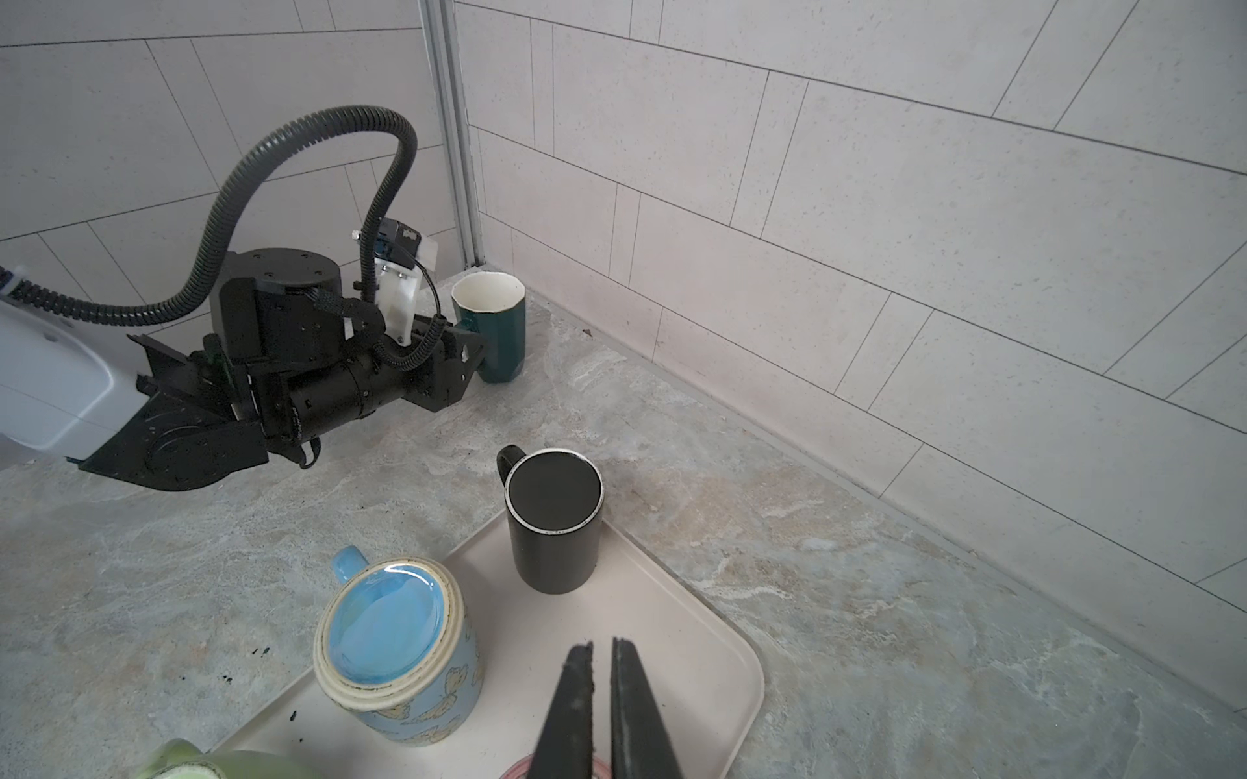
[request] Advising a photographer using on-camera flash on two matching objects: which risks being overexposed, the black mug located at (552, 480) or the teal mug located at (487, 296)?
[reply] the black mug
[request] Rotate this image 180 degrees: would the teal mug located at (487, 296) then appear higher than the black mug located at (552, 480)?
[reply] no
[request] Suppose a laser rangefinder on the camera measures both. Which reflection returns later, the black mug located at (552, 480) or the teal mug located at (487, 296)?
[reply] the teal mug
